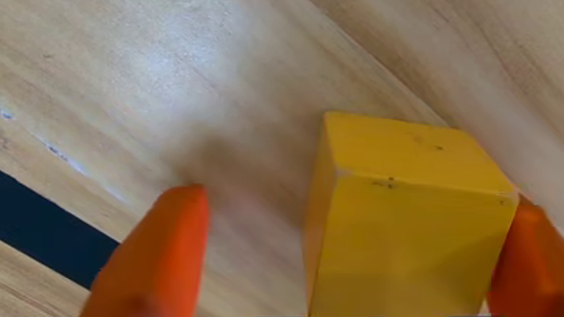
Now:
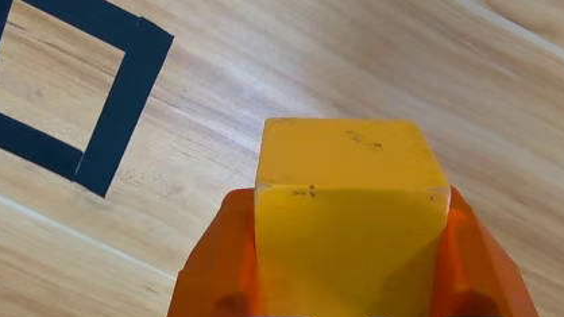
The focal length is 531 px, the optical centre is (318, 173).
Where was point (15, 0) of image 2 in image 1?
out of view
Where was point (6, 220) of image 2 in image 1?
out of view
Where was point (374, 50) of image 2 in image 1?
out of view
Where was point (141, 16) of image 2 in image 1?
hidden
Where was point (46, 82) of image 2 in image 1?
out of view
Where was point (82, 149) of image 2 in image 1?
out of view
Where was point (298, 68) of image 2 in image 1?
out of view
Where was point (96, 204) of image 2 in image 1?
out of view
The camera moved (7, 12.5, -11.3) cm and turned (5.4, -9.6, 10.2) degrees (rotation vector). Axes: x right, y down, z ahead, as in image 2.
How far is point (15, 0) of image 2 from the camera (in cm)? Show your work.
Same point in image 1: out of view, so can't triangulate
Depth by eye ~ 27.1 cm
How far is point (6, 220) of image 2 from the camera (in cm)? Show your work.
Same point in image 1: out of view, so can't triangulate
Depth by eye ~ 30.9 cm
